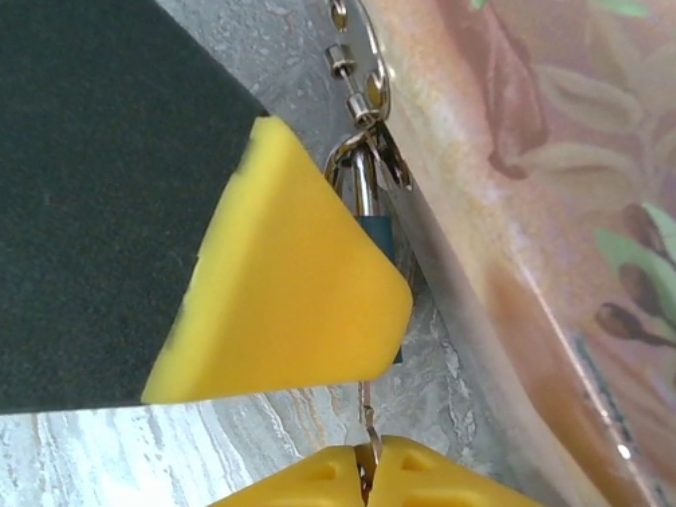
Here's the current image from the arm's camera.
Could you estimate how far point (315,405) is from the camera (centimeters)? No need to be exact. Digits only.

16

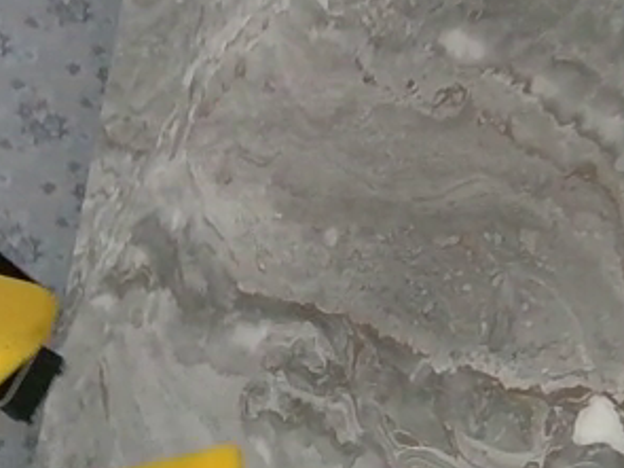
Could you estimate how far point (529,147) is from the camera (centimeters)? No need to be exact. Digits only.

33

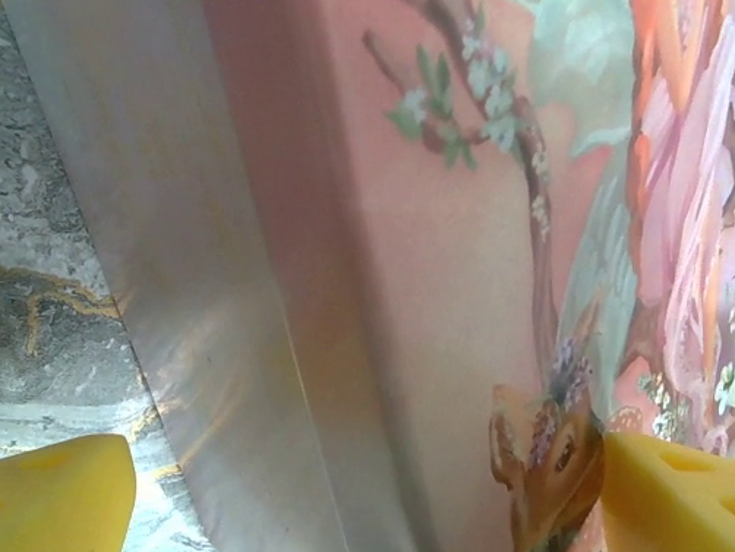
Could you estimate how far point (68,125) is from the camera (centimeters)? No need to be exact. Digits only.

10

